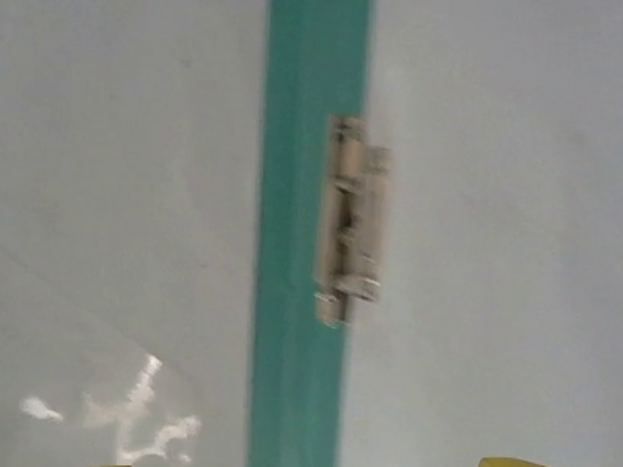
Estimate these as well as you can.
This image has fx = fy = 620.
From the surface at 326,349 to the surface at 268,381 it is 4.3 centimetres.
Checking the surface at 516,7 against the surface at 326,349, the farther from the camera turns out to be the surface at 326,349.
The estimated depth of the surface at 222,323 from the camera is 32.0 centimetres.
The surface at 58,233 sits 30.3 centimetres from the camera.
